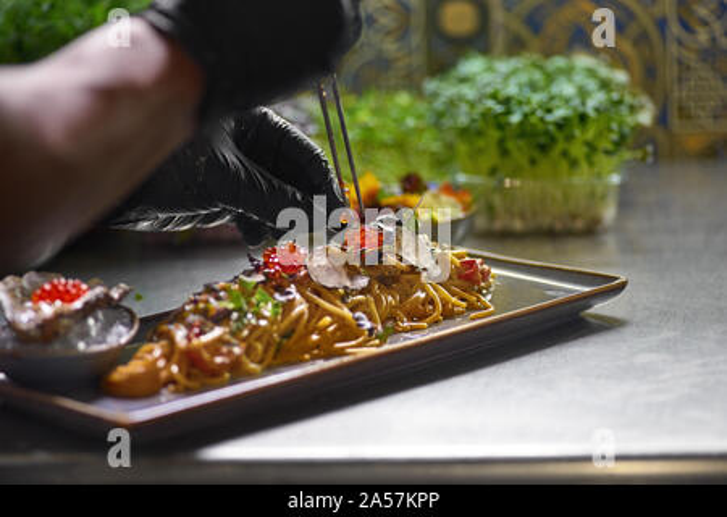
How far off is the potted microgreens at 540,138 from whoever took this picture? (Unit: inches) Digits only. 51.2
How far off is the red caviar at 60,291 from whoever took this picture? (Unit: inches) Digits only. 32.2
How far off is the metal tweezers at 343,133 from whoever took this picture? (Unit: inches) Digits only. 35.9
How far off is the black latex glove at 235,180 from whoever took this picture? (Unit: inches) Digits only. 36.2
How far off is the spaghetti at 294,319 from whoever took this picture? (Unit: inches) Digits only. 33.8
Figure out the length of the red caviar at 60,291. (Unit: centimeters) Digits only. 3.0
